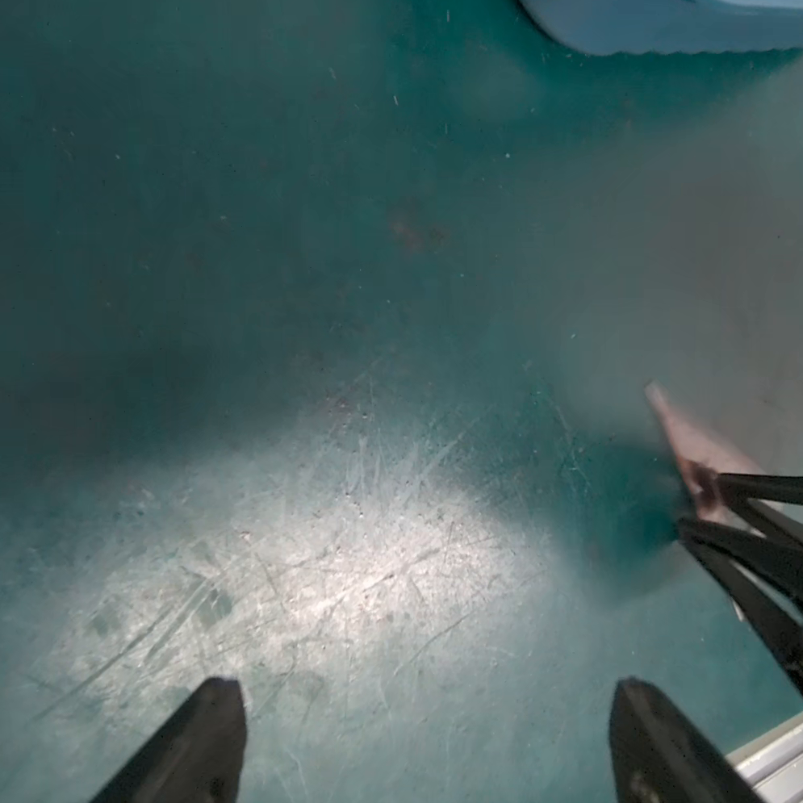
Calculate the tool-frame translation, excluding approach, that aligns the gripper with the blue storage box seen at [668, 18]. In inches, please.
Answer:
3.1 in to the right, 4.5 in up.
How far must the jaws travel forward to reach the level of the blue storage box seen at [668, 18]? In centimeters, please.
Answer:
15.0 cm.
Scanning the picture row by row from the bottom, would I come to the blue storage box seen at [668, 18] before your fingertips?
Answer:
No.
